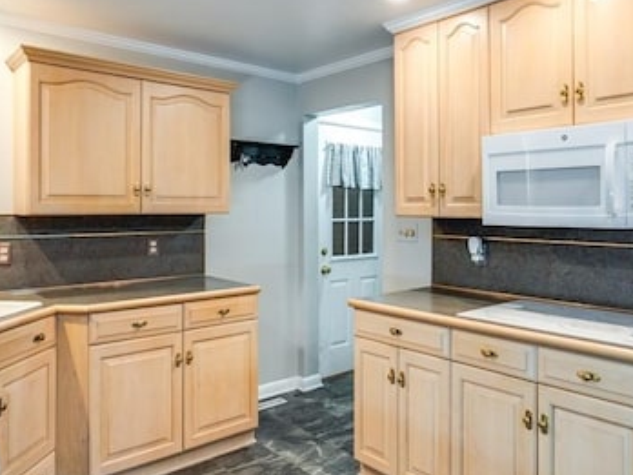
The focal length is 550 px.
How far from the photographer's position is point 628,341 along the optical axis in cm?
193

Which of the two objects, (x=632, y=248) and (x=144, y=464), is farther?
(x=144, y=464)

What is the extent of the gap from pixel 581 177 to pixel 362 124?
2735 mm

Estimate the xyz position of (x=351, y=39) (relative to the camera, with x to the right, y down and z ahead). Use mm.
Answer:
(223, -1223, 3305)

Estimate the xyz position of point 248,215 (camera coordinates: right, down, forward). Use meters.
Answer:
(-0.49, -0.17, 4.00)

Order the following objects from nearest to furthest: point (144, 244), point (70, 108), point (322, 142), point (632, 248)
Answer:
point (632, 248) < point (70, 108) < point (144, 244) < point (322, 142)

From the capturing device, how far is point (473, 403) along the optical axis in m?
2.33

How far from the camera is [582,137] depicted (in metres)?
2.14

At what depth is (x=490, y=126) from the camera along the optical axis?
2.54 metres

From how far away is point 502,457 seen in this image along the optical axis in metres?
2.24

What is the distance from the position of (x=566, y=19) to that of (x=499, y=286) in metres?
1.34

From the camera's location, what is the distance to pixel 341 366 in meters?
4.65

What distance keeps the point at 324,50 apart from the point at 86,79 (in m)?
1.48

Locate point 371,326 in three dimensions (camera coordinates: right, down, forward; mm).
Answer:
(282, 438, 2760)

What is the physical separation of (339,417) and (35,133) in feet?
8.31

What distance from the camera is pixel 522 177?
235 centimetres

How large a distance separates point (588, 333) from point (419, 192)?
114 cm

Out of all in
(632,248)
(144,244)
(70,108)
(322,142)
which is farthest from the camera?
(322,142)

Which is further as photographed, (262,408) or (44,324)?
(262,408)

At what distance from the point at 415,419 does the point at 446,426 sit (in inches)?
7.0

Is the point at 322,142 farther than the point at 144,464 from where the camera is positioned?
Yes

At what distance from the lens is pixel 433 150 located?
9.18 feet

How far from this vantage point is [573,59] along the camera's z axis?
7.31 feet
